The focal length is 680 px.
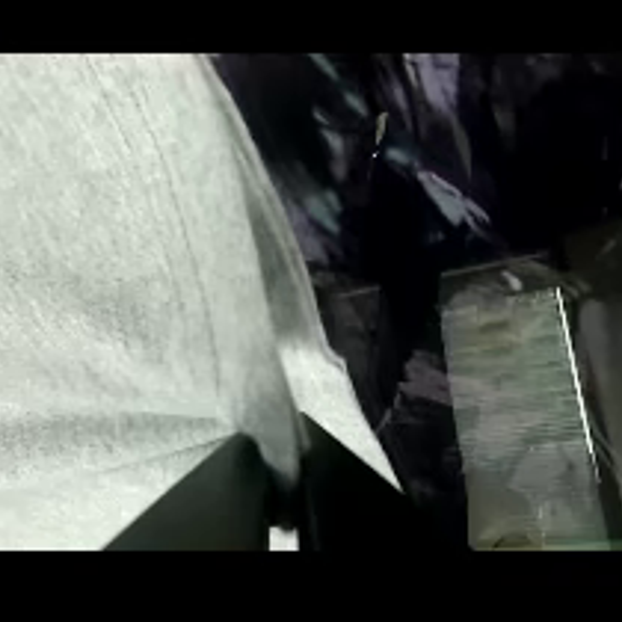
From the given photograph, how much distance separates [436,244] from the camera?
8.20 inches

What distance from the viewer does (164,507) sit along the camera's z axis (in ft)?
0.348

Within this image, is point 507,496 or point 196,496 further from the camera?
point 507,496

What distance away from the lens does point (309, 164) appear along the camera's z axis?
0.193 m

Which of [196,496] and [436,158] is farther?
[436,158]

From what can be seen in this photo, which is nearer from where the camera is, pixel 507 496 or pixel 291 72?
pixel 291 72

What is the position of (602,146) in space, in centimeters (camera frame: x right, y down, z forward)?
(7.6, -4.3, 18.5)

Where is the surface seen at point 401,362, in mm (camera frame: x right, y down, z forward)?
(32, 18, 242)

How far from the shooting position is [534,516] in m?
0.295

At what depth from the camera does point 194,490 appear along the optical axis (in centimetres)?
11.4

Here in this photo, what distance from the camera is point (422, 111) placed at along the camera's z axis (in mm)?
181

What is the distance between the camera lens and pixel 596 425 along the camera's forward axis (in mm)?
257

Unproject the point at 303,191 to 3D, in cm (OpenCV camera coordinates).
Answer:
(-0.2, -3.5, 19.8)

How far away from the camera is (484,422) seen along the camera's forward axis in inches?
10.23

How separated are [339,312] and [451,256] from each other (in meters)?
0.041

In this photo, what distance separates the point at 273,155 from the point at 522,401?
130 mm

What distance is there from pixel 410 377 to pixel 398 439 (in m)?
0.035

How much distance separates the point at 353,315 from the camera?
229 mm

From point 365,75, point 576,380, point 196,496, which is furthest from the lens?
point 576,380

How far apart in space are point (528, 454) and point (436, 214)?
11.9 centimetres

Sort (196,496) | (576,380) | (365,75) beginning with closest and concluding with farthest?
(196,496)
(365,75)
(576,380)

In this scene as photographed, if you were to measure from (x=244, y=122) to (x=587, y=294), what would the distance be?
0.389 ft

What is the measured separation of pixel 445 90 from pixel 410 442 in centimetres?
14.3
